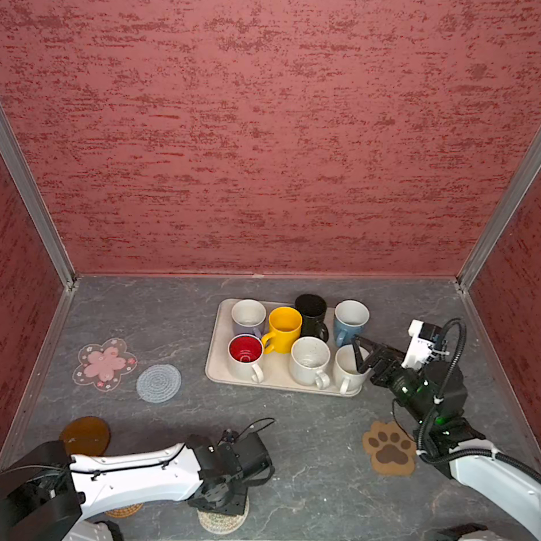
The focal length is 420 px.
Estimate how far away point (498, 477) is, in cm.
54.1
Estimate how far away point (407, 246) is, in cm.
117.9
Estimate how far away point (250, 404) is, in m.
0.980
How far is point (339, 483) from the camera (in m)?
0.865
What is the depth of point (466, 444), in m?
0.619
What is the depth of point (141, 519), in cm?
81.9
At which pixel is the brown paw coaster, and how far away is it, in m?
(390, 448), 0.898 m
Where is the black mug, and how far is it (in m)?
(311, 307), 1.054 m
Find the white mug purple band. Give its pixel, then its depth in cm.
(248, 316), 109.5 cm
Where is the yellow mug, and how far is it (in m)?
(285, 322), 1.056 m
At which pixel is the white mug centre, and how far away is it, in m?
(309, 358), 1.026 m
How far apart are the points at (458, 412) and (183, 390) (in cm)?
59.9
